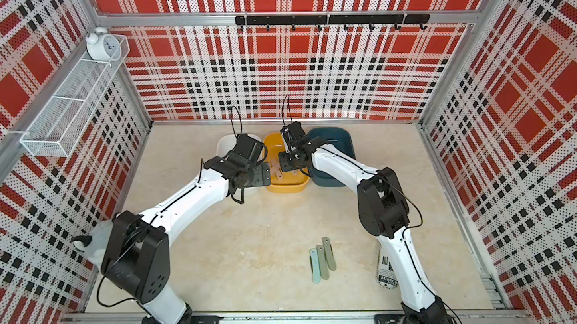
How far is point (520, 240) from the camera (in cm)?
80.4
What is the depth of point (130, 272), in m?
0.459
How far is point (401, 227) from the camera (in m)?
0.638
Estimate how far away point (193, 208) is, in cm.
52.7
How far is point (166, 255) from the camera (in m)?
0.466
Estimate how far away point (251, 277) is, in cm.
84.1
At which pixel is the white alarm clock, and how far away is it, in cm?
(101, 46), 81.0 cm
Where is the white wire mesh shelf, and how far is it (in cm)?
(60, 121), 71.8 cm
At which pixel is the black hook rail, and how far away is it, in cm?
(319, 20), 90.6 cm
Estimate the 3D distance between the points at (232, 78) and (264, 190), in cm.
44.6
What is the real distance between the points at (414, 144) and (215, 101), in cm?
83.4
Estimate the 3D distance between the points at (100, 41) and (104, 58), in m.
0.045
